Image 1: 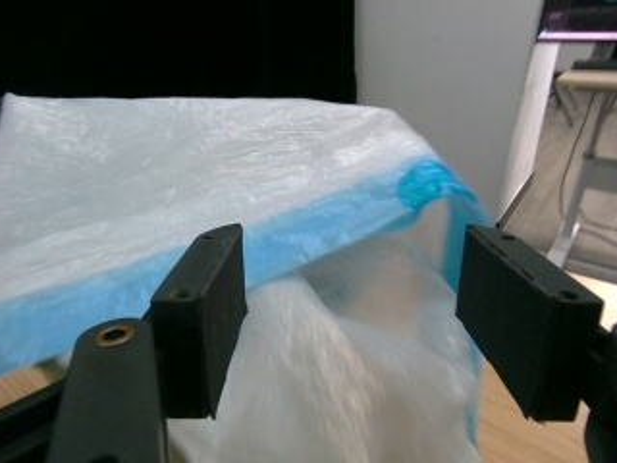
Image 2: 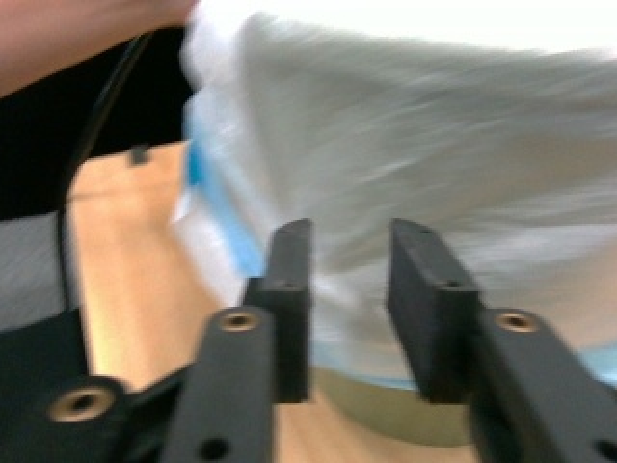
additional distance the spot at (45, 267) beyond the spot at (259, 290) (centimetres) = 123
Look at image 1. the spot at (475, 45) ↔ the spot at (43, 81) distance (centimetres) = 145
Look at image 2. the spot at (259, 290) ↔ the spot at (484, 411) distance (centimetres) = 4
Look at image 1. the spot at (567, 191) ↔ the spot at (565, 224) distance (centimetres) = 59
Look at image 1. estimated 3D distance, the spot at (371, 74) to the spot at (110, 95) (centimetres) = 108
